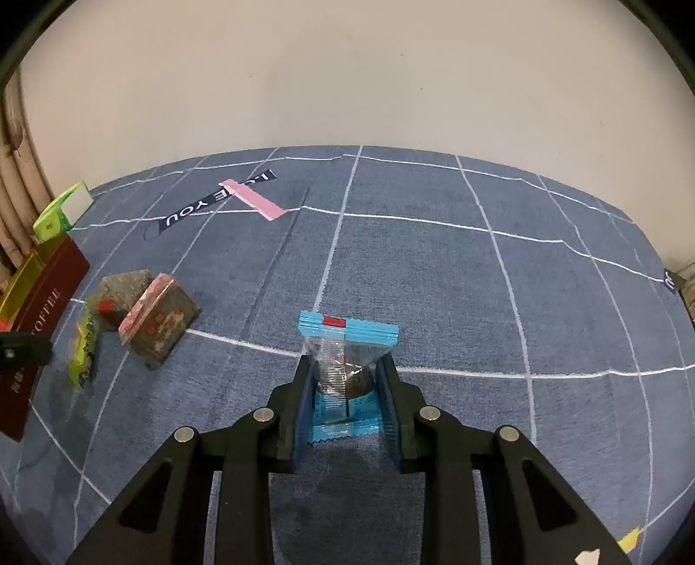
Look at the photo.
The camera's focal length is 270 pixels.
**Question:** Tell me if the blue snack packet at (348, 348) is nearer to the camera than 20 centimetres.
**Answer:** yes

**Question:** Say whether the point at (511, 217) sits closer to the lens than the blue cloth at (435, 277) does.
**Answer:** no

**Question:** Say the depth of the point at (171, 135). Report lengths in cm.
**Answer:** 33.2 centimetres

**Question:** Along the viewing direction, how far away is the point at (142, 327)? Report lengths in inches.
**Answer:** 4.5 inches

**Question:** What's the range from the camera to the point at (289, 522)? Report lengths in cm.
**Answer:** 8.3 centimetres

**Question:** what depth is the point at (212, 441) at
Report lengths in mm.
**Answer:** 66 millimetres

